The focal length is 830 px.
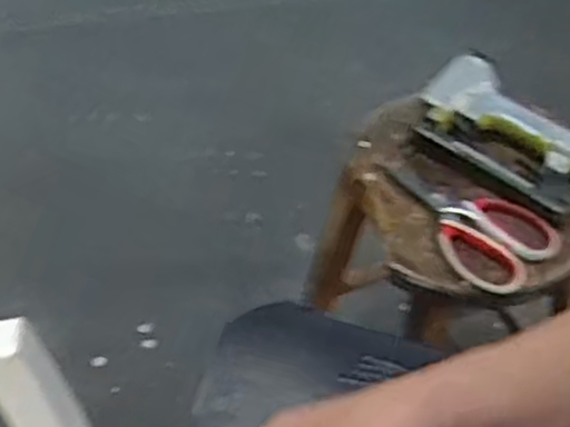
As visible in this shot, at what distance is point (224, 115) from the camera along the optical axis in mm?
1609

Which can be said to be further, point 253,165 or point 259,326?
point 253,165

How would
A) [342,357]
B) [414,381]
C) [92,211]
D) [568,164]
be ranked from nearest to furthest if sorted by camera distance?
[414,381] → [342,357] → [568,164] → [92,211]

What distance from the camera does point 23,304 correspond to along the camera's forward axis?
1.338 metres

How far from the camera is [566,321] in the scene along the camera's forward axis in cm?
47.4

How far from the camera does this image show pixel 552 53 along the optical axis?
185.9 cm

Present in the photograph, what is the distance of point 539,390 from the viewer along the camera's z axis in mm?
465

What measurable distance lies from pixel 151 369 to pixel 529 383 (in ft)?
2.605

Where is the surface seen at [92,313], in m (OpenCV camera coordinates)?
(-0.308, 0.160, 1.353)

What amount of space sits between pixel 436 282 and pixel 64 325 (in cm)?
79.1

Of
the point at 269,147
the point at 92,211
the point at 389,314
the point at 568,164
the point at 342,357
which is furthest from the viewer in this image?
the point at 269,147

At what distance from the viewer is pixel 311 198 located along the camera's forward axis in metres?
1.352

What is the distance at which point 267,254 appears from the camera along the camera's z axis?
1.334 meters

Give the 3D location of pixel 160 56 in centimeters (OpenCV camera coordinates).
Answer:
(-23.4, -29.8, 158.7)

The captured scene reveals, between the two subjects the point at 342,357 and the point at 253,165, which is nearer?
the point at 342,357

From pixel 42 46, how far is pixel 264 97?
1.407ft

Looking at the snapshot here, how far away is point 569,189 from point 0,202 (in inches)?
35.08

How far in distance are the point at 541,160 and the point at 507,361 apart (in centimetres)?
36.3

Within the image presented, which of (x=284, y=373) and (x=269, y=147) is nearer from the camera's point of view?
(x=284, y=373)

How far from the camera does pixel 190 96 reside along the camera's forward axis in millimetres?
1619

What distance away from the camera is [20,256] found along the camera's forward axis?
4.321ft

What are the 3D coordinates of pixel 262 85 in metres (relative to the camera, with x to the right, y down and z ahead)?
(-0.042, -0.237, 1.542)

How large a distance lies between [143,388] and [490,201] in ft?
2.001
